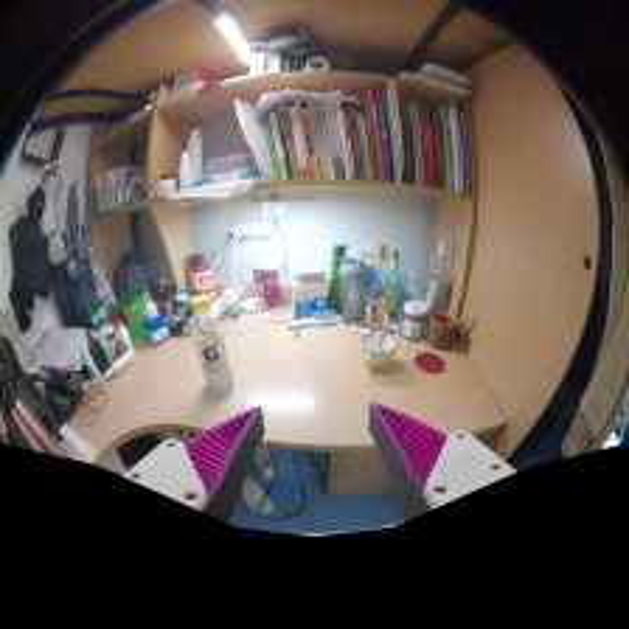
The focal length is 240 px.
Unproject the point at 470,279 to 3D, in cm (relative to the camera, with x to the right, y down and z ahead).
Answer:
(49.0, -10.7, 66.3)

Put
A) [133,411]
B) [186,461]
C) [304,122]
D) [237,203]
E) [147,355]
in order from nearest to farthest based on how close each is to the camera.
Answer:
[186,461] < [133,411] < [304,122] < [147,355] < [237,203]

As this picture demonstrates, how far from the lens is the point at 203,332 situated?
460 millimetres

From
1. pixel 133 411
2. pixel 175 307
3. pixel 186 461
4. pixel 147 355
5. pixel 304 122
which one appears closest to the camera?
pixel 186 461

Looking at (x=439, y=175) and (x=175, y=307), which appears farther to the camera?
(x=175, y=307)

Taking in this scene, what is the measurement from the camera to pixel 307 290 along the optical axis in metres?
0.858

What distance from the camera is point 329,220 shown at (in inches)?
38.53

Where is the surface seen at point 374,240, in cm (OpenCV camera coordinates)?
(25.5, -31.6, 101.0)

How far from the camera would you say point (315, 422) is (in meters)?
0.475

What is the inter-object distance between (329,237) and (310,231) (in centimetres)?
8.7

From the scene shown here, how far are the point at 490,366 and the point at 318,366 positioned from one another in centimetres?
48.7

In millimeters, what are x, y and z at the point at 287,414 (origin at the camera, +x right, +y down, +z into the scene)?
(-61, 217, 494)

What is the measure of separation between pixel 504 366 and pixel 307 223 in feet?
2.915

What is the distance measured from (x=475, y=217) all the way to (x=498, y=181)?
165mm

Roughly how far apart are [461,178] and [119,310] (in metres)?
1.194

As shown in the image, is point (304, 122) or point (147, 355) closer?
point (304, 122)

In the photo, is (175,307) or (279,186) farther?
(175,307)

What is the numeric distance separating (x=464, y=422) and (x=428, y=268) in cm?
79.3

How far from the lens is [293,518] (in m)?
0.838

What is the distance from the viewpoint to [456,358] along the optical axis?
665 millimetres

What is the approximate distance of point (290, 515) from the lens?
0.853 meters

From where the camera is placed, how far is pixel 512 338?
448 millimetres

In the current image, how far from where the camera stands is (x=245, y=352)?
2.292 ft
